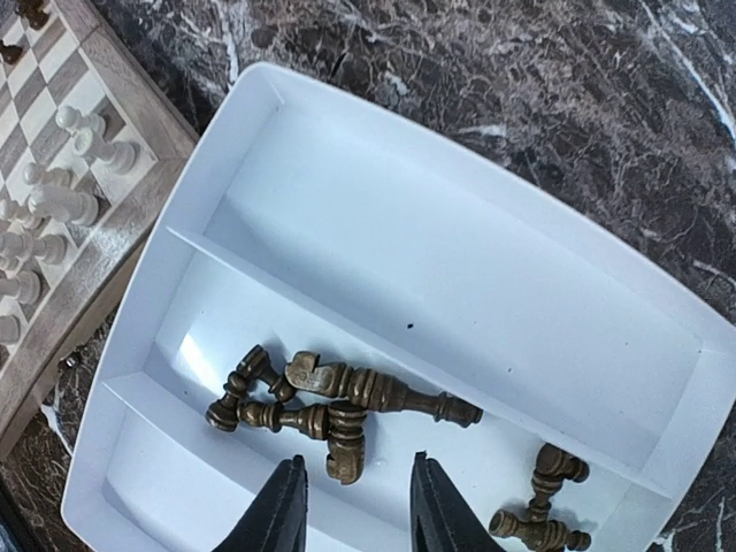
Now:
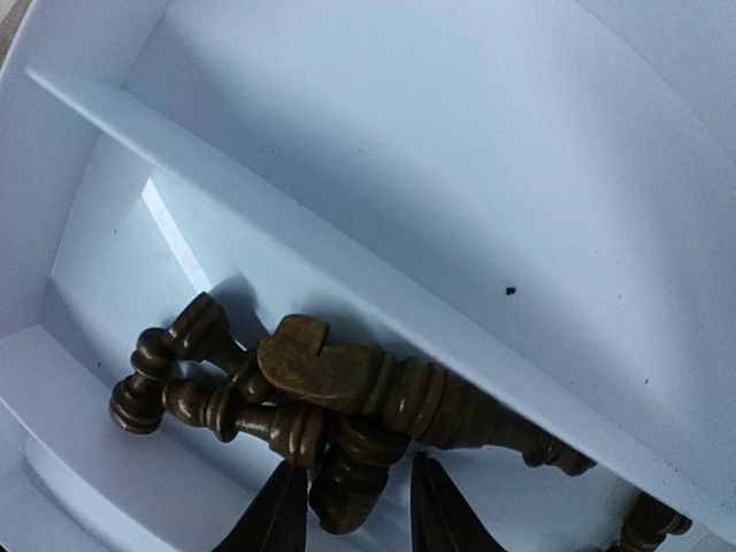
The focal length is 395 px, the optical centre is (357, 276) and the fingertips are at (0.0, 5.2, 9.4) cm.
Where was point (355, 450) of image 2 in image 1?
[340, 421]
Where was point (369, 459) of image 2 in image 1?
[347, 422]
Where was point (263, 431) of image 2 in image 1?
[294, 422]
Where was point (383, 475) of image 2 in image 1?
[360, 434]
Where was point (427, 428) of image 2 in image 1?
[368, 399]
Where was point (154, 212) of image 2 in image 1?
[225, 302]
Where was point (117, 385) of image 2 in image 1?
[213, 403]
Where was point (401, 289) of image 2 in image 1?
[351, 328]
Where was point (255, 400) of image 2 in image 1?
[285, 399]
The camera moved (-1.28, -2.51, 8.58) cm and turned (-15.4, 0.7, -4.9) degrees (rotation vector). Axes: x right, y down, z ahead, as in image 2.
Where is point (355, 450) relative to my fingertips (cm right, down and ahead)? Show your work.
Match in image 1: (340, 421)
Lens distortion: small
Corrected for the turn = (340, 421) rotated by (15.4, -0.7, 4.9) degrees = (329, 307)
Disparity in y = 307 - 450 = -143 px
Pixels from centre = 307 - 276 = 31 px
Depth = (focal length * move down - pixels from centre * move ahead) / disparity = (395 * (-2.51) - 31 * 8.58) / (-143) = (-991.45 - 265.98) / (-143) = -1257.43 / (-143) = 8.8 cm
Right of the camera ~ 0.0 cm
Down from the camera ~ 4.1 cm
Offset = (right, down, depth) - fingertips = (0.0, 4.1, 8.8) - (0.0, 5.2, 9.4) = (0.0, -1.1, -0.6) cm
Between the fingers? maybe
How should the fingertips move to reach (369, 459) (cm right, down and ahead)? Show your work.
Match in image 1: (347, 422)
Lens distortion: small
Corrected for the turn = (347, 422) rotated by (15.4, -0.7, 4.9) degrees = (336, 308)
Disparity in y = 308 - 459 = -151 px
Pixels from centre = 308 - 276 = 32 px
Depth = (focal length * move down - pixels from centre * move ahead) / disparity = (395 * (-2.51) - 32 * 8.58) / (-151) = (-991.45 - 274.56) / (-151) = -1266.01 / (-151) = 8.4 cm
Right of the camera ~ 0.3 cm
Down from the camera ~ 4.2 cm
Offset = (right, down, depth) - fingertips = (0.3, 4.2, 8.4) - (0.0, 5.2, 9.4) = (0.3, -1.0, -1.0) cm
Between the fingers? maybe
